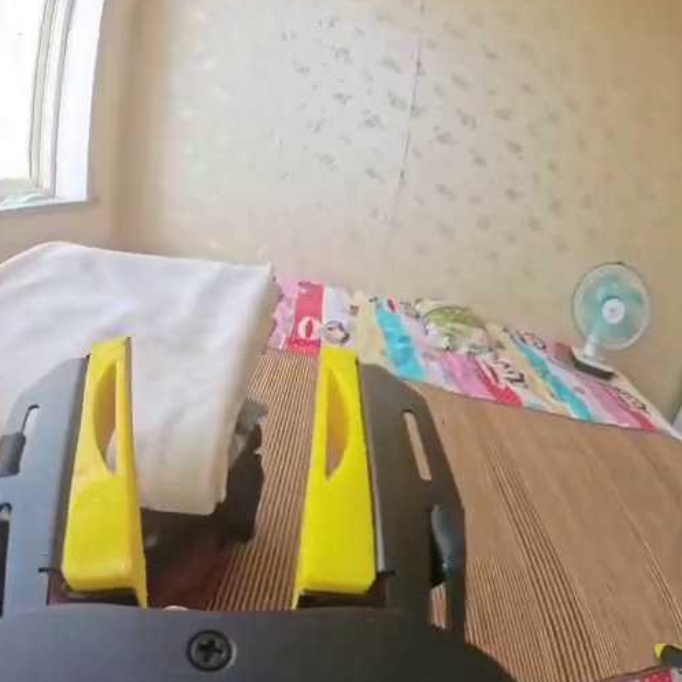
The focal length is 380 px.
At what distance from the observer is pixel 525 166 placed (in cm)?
207.8

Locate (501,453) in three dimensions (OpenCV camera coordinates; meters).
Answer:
(0.473, 0.310, 1.065)

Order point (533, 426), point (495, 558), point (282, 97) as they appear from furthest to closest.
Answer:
point (282, 97) → point (533, 426) → point (495, 558)

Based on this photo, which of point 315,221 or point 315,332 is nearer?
point 315,332

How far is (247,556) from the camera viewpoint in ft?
1.925

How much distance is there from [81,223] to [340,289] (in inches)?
60.43

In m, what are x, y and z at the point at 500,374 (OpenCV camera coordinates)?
(0.709, 0.140, 1.675)

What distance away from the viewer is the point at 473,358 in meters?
1.757

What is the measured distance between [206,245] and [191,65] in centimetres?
113.3

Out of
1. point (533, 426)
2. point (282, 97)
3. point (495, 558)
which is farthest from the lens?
point (282, 97)

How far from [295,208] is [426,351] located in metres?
1.117

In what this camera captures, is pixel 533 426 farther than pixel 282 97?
No

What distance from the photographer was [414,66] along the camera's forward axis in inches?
74.38

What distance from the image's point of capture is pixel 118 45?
1.593 metres

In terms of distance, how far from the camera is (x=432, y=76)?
191.0cm

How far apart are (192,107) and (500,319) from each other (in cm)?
224.8

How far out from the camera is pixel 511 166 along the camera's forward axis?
2.080m

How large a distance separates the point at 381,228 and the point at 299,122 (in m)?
0.755

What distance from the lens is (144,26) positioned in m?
1.704

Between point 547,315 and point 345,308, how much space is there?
1.370 metres

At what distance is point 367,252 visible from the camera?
225.7 centimetres

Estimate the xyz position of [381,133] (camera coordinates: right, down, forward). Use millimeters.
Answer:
(278, -1142, 2024)

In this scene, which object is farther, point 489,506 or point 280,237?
point 280,237
